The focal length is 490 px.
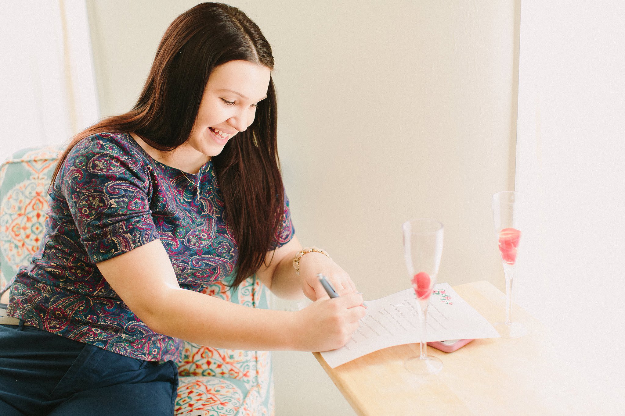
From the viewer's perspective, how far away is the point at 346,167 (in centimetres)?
151

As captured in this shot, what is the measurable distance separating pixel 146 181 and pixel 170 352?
44cm

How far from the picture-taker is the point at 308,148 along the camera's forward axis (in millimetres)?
1529

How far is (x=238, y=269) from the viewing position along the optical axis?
1.28 meters

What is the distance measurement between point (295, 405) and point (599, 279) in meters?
1.10

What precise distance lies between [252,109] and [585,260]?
0.87 metres

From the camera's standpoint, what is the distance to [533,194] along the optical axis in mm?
1311

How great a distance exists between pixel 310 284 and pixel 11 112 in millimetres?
1508

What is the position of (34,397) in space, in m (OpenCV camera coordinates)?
(-0.57, 0.39, 1.01)

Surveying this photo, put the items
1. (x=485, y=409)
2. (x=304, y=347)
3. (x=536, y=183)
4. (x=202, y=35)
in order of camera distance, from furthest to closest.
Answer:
(x=536, y=183), (x=202, y=35), (x=304, y=347), (x=485, y=409)

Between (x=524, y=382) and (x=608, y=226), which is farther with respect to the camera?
(x=608, y=226)

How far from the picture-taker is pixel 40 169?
4.73 ft

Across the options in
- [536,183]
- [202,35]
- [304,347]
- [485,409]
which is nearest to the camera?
[485,409]

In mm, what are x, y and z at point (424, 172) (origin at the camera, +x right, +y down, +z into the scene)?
(328, -103, 1444)

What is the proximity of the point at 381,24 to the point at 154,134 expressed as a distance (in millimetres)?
699

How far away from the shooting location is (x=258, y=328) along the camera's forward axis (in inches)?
34.4

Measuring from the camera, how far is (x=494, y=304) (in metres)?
1.01

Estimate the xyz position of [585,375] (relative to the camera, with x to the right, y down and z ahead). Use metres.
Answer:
(0.43, 0.26, 0.77)

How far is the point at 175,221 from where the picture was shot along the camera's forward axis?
1106 millimetres

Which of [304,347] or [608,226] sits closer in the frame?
[304,347]

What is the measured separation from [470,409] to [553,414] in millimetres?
112

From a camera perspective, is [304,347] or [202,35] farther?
[202,35]

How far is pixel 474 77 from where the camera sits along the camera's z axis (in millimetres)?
1346
